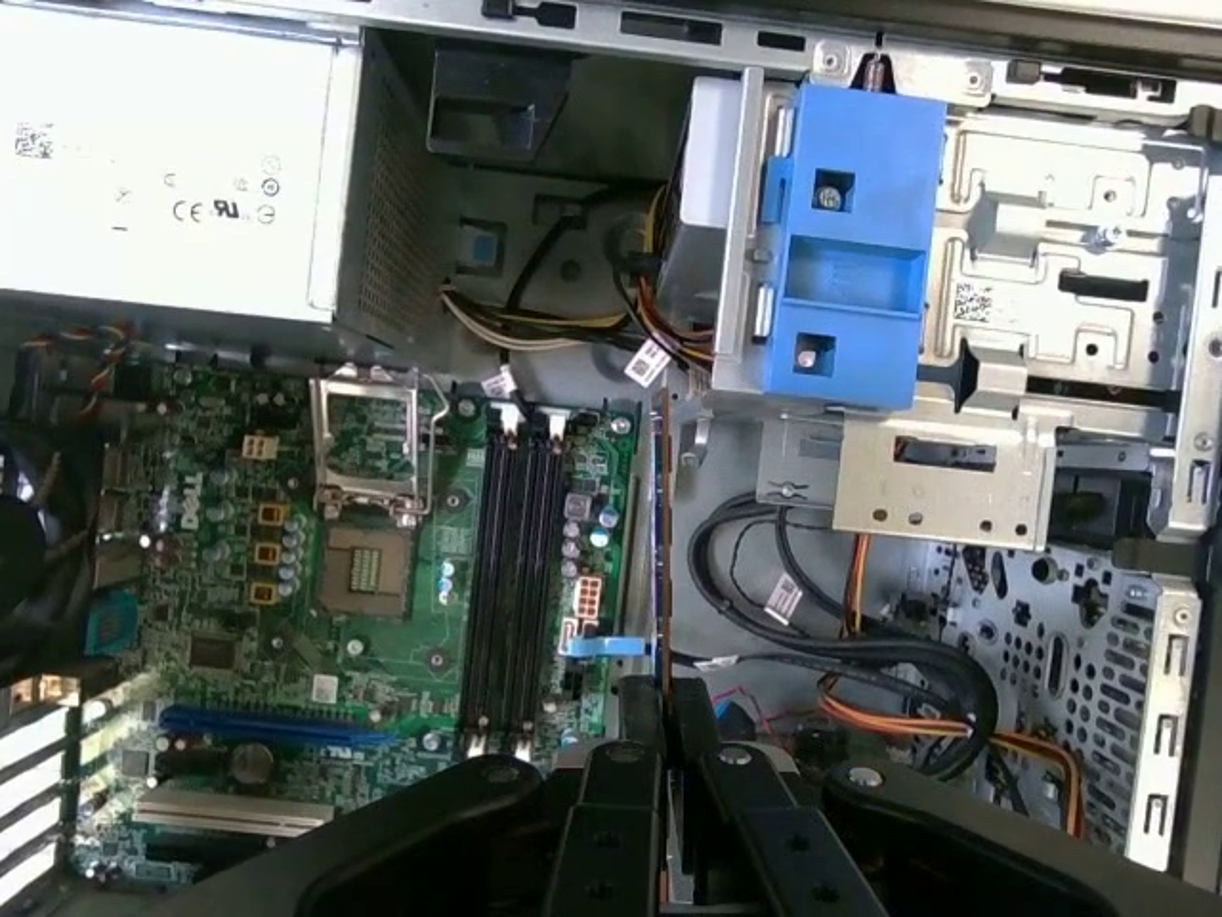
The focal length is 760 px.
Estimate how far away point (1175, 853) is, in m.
0.21
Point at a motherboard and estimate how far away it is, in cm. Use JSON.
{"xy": [325, 654], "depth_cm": 35.4}
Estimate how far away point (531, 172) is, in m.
0.36
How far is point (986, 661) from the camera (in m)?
0.31
